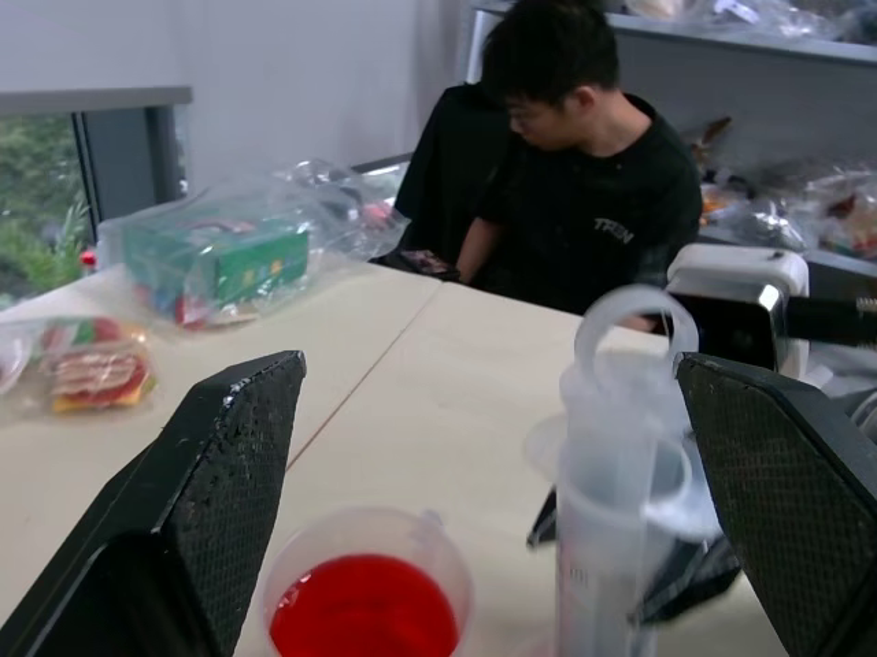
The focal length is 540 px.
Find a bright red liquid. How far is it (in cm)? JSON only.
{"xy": [363, 605], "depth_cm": 25.3}
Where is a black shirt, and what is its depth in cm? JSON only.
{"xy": [598, 225], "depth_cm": 102.9}
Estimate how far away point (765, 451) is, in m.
0.075
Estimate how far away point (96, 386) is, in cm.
43.5
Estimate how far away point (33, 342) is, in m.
0.435
